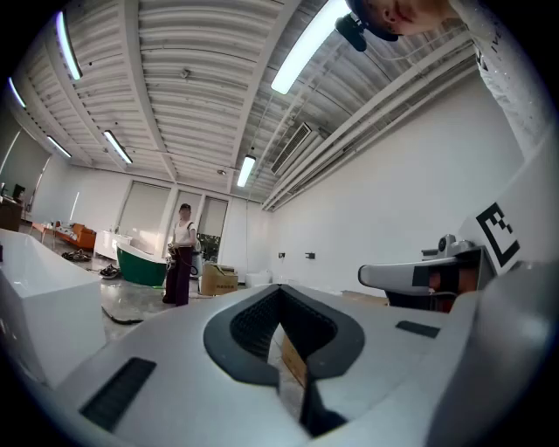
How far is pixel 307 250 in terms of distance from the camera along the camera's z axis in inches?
94.54

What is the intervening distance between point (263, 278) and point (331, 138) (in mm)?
3379

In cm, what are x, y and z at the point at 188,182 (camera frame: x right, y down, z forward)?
(-274.7, -120.3, 346.7)

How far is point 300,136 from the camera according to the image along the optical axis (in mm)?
1735

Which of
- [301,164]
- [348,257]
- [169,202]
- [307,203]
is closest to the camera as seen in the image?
[348,257]

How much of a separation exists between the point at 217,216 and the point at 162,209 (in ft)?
5.687

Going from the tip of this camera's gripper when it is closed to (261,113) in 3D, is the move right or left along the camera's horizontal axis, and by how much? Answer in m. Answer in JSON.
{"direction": "left", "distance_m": 0.259}

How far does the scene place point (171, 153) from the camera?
2.315 metres

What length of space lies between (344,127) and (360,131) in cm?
21.8

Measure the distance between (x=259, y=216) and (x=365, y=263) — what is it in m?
3.502

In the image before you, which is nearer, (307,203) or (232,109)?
(232,109)

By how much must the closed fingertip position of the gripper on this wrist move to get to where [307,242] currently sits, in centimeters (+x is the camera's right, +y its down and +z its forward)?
(54.5, 34.1, 233.7)

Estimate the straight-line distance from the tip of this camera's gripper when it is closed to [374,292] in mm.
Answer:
1666

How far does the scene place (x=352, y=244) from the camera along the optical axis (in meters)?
1.603

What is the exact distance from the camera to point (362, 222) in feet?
5.034

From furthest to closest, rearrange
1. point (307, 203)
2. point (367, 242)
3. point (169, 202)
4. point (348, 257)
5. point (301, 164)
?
point (169, 202) → point (307, 203) → point (301, 164) → point (348, 257) → point (367, 242)

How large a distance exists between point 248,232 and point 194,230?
2.362 m

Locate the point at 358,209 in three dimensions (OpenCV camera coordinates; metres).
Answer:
(1.074, -0.168, 1.615)

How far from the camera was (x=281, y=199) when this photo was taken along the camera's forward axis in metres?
3.878

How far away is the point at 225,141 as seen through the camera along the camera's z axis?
2187 millimetres

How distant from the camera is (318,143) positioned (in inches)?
70.61

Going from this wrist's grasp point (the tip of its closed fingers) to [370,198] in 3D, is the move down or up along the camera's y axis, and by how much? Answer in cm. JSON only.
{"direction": "up", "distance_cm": 34.5}

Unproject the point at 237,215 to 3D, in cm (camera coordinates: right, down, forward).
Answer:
(-132.4, -20.2, 409.0)

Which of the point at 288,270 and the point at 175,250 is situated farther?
the point at 288,270

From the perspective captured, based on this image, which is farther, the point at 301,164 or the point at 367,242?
the point at 301,164

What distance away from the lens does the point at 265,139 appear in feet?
6.873

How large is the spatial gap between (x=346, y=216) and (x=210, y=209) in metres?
3.819
